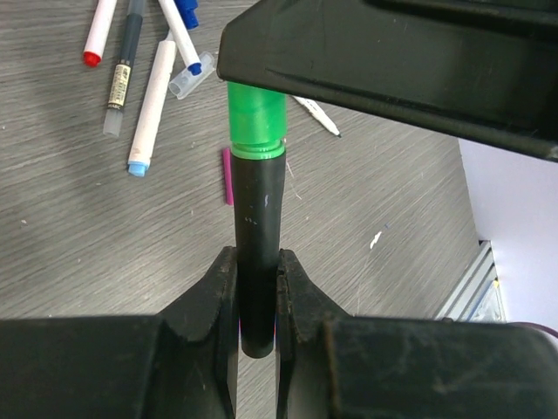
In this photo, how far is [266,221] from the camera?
0.367 feet

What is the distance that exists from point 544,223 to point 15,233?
0.692 meters

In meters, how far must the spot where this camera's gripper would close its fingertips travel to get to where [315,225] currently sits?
0.209

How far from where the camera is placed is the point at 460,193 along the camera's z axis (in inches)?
23.60

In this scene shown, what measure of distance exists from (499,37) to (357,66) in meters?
0.027

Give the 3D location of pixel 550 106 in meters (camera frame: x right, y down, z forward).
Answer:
(0.051, -0.019, 0.073)

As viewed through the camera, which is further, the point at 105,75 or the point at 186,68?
the point at 186,68

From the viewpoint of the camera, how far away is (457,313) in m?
0.565

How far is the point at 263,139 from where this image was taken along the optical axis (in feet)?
0.334

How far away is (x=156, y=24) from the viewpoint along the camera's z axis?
25.0 centimetres

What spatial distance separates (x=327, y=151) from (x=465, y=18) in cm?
29.9

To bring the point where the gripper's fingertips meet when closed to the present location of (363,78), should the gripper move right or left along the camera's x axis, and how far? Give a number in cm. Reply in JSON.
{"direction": "right", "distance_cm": 2.8}

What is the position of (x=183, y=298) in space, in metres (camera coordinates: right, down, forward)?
(-0.024, 0.022, 0.093)

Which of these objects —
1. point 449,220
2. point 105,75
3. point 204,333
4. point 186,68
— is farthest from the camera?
point 449,220

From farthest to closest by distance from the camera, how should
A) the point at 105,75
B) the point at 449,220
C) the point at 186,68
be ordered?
1. the point at 449,220
2. the point at 186,68
3. the point at 105,75

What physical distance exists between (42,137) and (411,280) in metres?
0.426

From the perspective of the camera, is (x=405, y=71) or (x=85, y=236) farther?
(x=85, y=236)

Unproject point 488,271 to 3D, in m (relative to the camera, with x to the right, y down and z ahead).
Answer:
(0.361, 0.106, 0.663)

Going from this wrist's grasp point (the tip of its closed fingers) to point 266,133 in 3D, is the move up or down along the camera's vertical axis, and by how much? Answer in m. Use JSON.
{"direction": "up", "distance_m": 0.039}

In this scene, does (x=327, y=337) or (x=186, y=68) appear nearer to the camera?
(x=327, y=337)

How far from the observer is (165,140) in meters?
0.251

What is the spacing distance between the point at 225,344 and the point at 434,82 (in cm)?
7.1

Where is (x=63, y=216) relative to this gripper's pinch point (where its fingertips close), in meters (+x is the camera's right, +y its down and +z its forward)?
(-0.111, -0.015, 0.056)

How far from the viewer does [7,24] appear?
0.623 feet

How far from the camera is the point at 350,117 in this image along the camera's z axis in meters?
0.401

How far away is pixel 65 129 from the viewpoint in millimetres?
208

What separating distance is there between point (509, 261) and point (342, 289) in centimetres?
44.3
